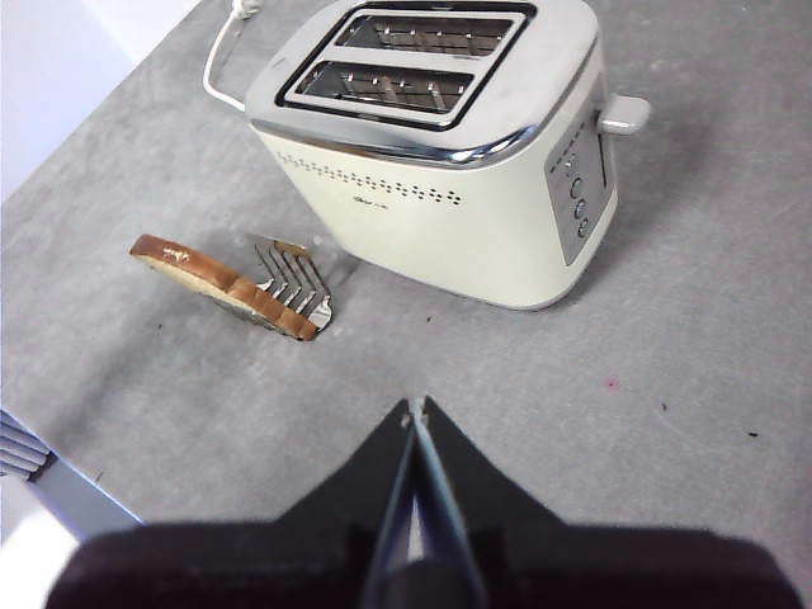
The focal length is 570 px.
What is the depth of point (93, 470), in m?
0.528
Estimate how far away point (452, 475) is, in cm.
9.3
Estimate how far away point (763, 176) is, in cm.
45.4
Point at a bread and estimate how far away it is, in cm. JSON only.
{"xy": [182, 263], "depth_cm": 41.7}
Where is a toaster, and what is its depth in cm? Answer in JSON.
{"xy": [440, 130], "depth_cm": 33.5}
